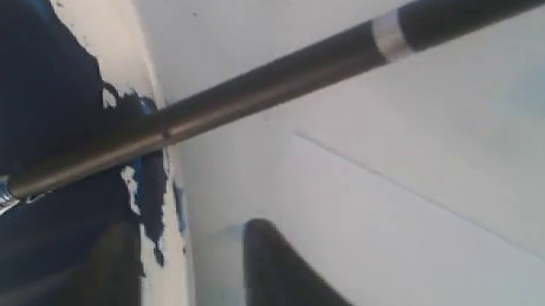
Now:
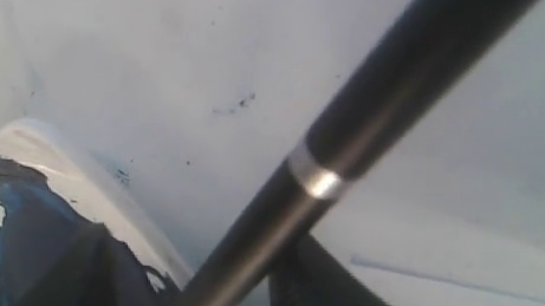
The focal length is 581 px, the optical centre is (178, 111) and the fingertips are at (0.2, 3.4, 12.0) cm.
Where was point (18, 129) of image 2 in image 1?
out of view
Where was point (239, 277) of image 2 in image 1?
[250, 99]
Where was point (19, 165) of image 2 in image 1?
out of view
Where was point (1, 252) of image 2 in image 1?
out of view
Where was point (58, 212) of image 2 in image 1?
[34, 8]
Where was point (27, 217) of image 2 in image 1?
out of view
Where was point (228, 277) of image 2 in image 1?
[237, 99]
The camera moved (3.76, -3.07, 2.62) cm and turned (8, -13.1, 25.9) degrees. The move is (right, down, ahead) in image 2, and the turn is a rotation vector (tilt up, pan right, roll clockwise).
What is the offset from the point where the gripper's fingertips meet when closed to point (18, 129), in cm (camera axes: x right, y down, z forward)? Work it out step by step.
In image 1: out of view, so can't triangulate
Depth ≈ 18.4 cm
Right of the camera = (x - centre x) × depth / focal length = (18 - 178) × 18.4 / 581 = -5.1 cm
Down from the camera = (y - centre y) × depth / focal length = (129 - 111) × 18.4 / 581 = 0.6 cm
From the fingertips = (right, down, depth) - fingertips = (-5.1, 0.6, 18.4) - (0.2, 3.4, 12.0) = (-5.3, -2.8, 6.4) cm
Would the fingertips close on that exact spot? no
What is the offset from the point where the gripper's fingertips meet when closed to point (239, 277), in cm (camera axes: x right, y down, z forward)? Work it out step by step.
In image 1: (250, 99)
Lens distortion: small
Without the rotation = (250, 99) rotated by (-8, 13.1, -25.9) degrees = (392, 117)
Shift in y = 117 - 277 = -160 px
Pixels from centre = 117 - 111 = 6 px
Depth = (focal length × move down - pixels from centre × move ahead) / shift = (581 × (-3.07) - 6 × 2.62) / (-160) = (-1783.67 - 15.72) / (-160) = -1799.39 / (-160) = 11.2 cm
Right of the camera = (x - centre x) × depth / focal length = (239 - 178) × 11.2 / 581 = 1.2 cm
Down from the camera = (y - centre y) × depth / focal length = (277 - 111) × 11.2 / 581 = 3.2 cm
From the fingertips = (right, down, depth) - fingertips = (1.2, 3.2, 11.2) - (0.2, 3.4, 12.0) = (1.0, -0.2, -0.8) cm
Would the fingertips close on that exact spot? yes
